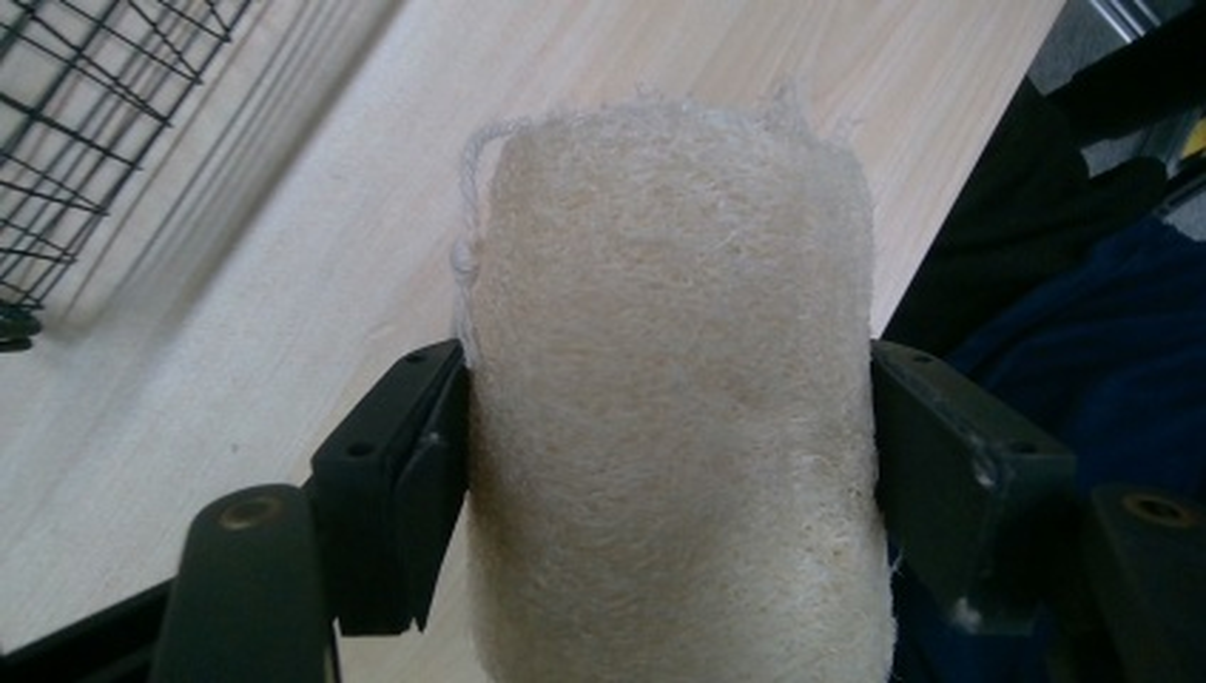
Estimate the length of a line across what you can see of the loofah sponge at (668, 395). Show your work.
Physical size: about 5.5 cm
Endpoints: (473, 403), (868, 388)
Apparent size = sqrt((868 - 473)^2 + (403 - 388)^2) = 395 px
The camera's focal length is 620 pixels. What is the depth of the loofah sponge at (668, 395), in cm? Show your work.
Distance from the camera = focal length * physical size / apparent size = 620 * 5.5 / 395 = 8.6 cm
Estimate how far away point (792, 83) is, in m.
0.209
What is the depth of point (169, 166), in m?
0.157
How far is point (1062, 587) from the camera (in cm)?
6.5
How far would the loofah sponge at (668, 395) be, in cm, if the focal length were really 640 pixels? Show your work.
Distance from the camera = focal length * physical size / apparent size = 640 * 5.5 / 395 = 8.9 cm
